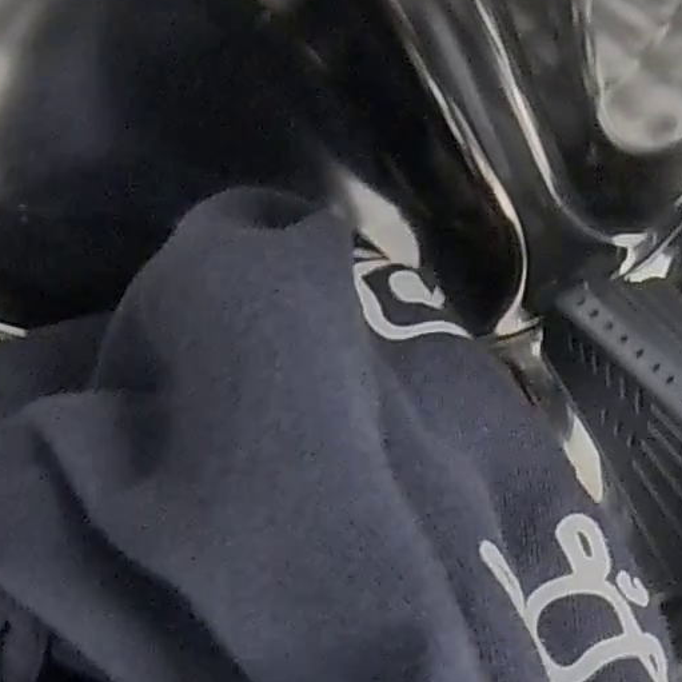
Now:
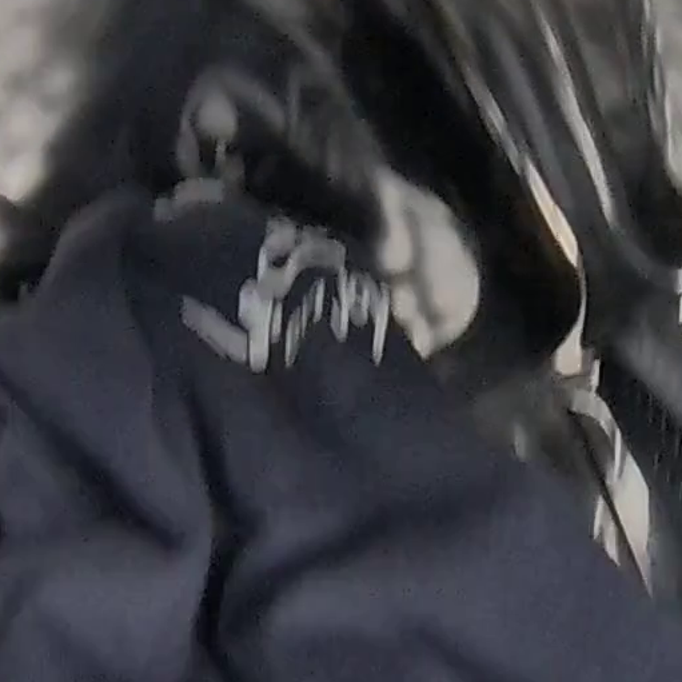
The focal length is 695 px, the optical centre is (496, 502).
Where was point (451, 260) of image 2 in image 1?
[391, 228]
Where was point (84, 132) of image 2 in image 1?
[23, 115]
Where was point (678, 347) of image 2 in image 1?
[621, 302]
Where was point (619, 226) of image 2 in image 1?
[557, 189]
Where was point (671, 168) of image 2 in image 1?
[605, 129]
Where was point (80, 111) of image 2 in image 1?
[17, 93]
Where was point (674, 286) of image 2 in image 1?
[614, 244]
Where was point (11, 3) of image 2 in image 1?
out of view
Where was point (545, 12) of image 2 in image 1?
out of view
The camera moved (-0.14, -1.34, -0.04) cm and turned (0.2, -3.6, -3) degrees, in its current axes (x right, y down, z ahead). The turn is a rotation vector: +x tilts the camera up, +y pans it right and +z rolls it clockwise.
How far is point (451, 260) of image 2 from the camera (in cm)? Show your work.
Match in image 1: (391, 228)
Lens distortion: too large to triangulate
Depth ≈ 28.9 cm
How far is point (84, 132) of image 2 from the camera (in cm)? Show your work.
Match in image 1: (23, 115)
Lens distortion: too large to triangulate
Depth ≈ 21.1 cm
